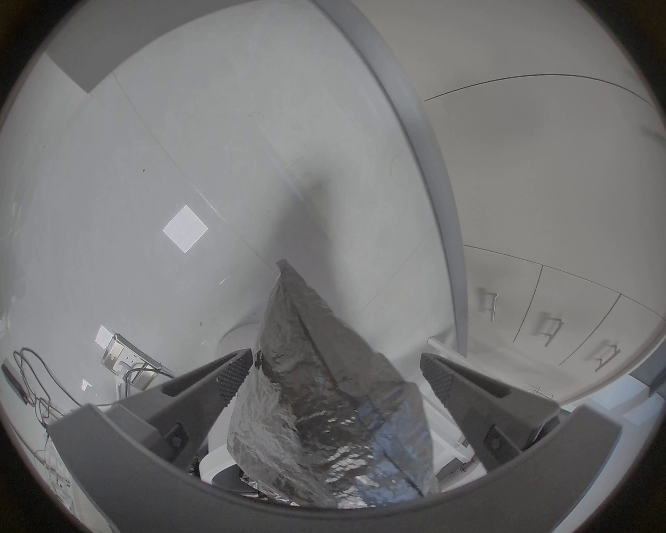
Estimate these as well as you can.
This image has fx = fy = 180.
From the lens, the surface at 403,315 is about 57.7 centimeters away.
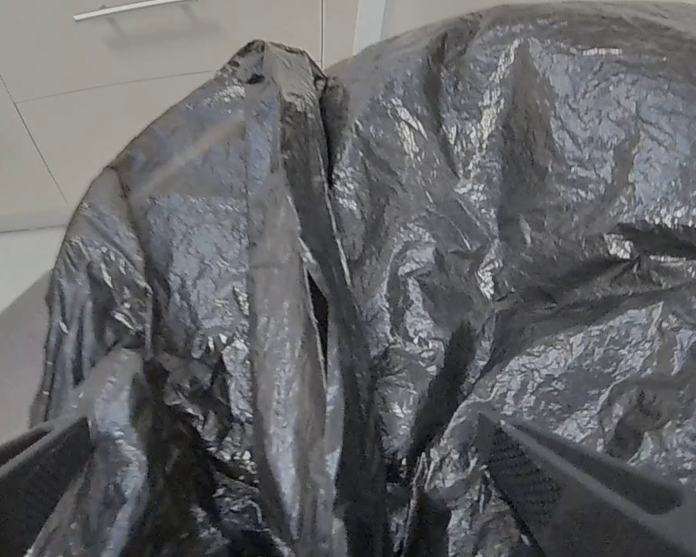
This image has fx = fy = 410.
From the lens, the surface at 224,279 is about 16.9 centimeters away.
